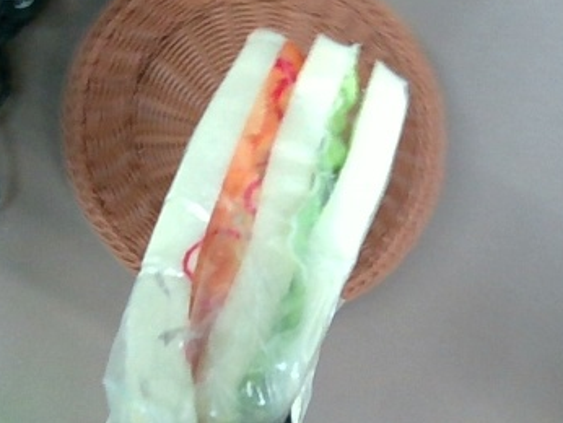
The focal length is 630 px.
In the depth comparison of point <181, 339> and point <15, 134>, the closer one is point <181, 339>.
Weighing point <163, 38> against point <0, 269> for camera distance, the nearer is point <163, 38>.
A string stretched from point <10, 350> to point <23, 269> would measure 90 mm.
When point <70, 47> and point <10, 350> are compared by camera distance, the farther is point <10, 350>.
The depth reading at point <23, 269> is 608 mm.
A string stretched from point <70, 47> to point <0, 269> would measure 224 mm.
